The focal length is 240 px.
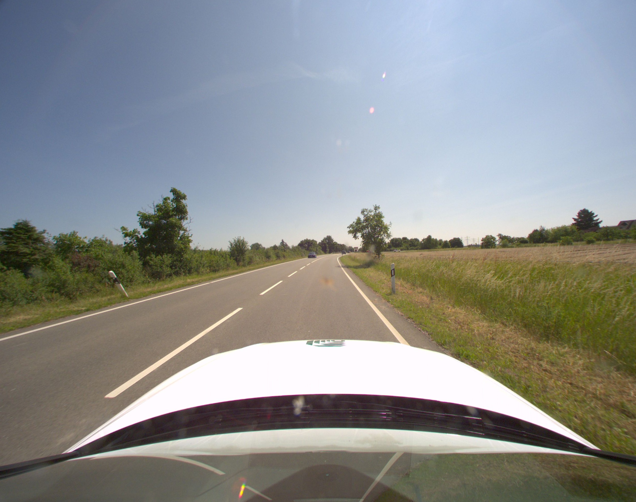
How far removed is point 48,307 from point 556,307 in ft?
41.4

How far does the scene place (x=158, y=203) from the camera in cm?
1667

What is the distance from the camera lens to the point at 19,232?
3512 cm

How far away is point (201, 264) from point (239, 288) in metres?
10.1

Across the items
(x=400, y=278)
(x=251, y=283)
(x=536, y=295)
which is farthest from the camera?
(x=400, y=278)

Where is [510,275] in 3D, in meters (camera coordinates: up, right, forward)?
(-0.76, 5.62, 7.10)

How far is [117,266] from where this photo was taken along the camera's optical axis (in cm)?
1131

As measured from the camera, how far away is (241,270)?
19.1 metres

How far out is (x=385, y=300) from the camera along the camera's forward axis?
23.7ft

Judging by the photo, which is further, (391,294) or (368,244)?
(368,244)

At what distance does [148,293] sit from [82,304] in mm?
1818

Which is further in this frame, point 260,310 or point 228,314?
point 260,310

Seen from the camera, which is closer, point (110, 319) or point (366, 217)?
point (110, 319)

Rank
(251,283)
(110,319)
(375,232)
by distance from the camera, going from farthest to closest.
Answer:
(375,232), (251,283), (110,319)

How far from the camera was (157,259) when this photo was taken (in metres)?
14.8

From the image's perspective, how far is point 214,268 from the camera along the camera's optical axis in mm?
19806

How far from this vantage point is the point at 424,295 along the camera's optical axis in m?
8.34

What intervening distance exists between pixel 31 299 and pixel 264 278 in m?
8.52

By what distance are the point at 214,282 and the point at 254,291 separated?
12.9ft

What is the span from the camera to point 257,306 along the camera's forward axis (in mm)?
6640

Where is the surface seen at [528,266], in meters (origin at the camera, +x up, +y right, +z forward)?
(-0.47, 5.74, 6.61)

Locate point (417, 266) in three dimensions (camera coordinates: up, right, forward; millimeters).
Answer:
(-887, 5096, 12732)

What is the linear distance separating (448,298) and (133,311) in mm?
8907
